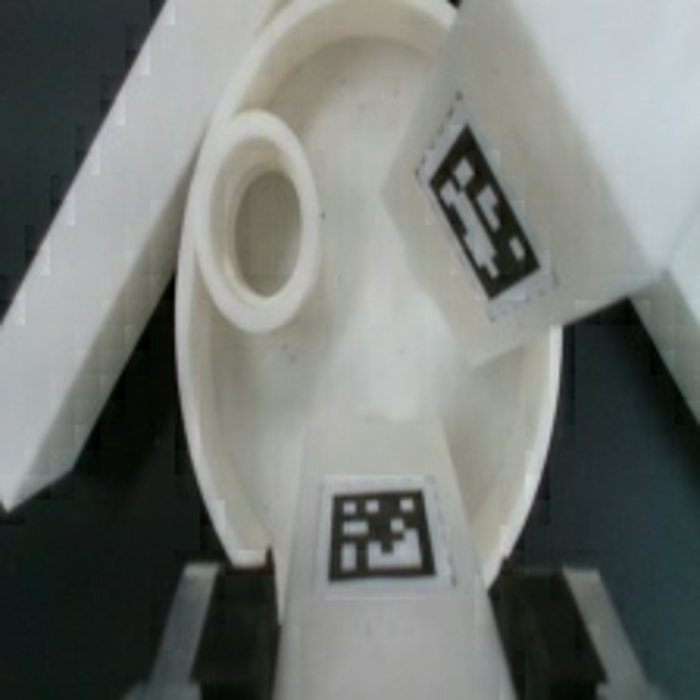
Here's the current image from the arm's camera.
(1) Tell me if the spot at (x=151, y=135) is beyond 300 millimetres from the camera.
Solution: Nope.
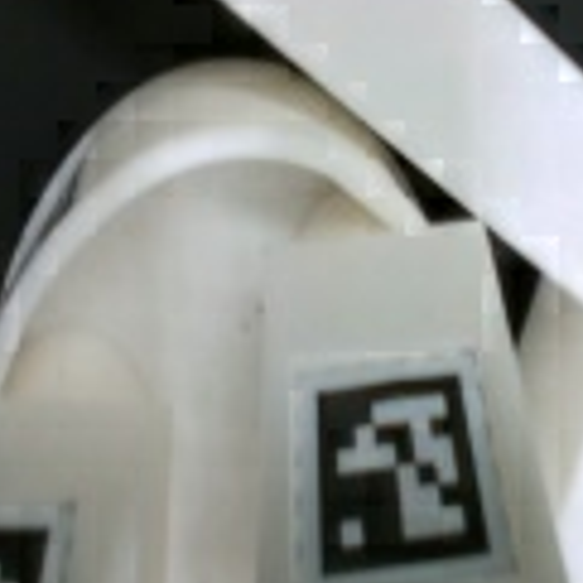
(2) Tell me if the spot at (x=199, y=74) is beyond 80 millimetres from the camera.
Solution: Yep.
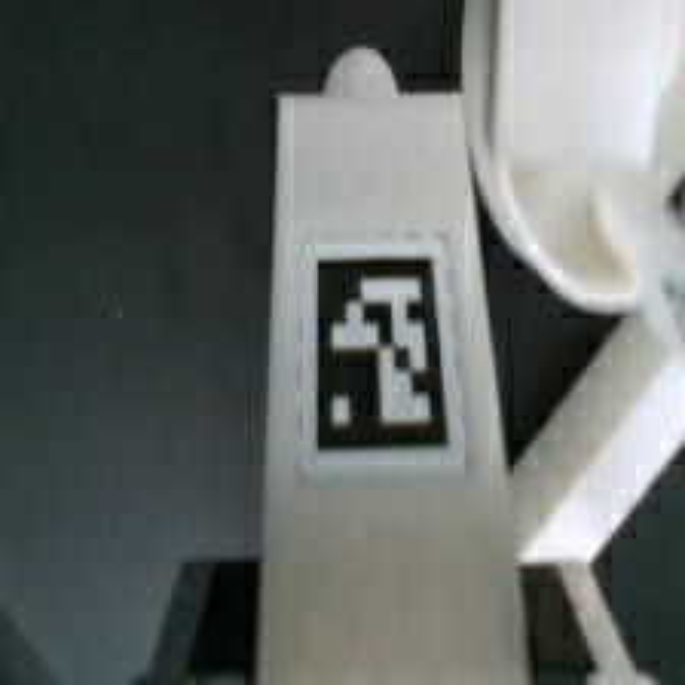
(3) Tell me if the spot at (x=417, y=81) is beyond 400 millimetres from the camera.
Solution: Nope.
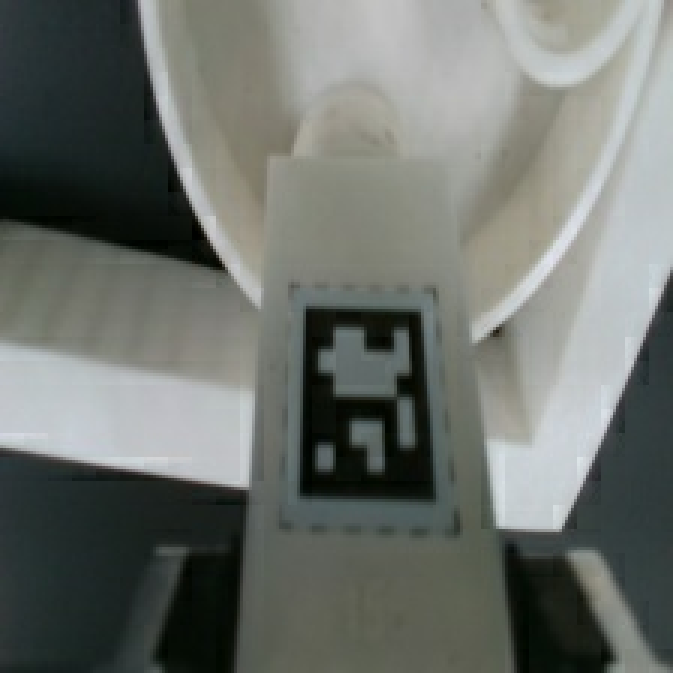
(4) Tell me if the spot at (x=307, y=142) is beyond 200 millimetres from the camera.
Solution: Nope.
